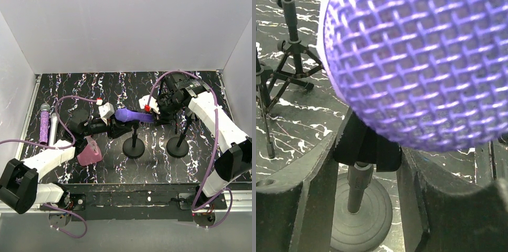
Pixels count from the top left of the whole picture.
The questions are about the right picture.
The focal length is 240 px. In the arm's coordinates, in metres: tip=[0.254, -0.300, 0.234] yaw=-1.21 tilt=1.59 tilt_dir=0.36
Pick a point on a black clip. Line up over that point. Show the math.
Black clip: at (363, 147)
Where the gripper would land: (352, 229)
Gap right in the picture ≈ -0.004 m
Gap up in the picture ≈ -0.020 m (measured in the arm's xy plane; from this camera angle, the point appears above the landing spot)
Picture right, in the arm's axes = (cos(yaw), sin(yaw)) = (cos(-1.21), sin(-1.21)) = (0.353, -0.936)
Picture up, in the arm's axes = (-sin(yaw), cos(yaw)) = (0.936, 0.353)
Move = gap right · picture right + gap up · picture up = -0.004 · (0.353, -0.936) + (-0.020) · (0.936, 0.353) = (-0.020, -0.003) m
New position = tip + move = (0.254, -0.300) + (-0.020, -0.003) = (0.234, -0.303) m
Length of the move = √((-0.020)² + (-0.003)²) = 0.02022 m
Already lined up (within 0.02 m)? 0.02022 ≥ 0.02, so no
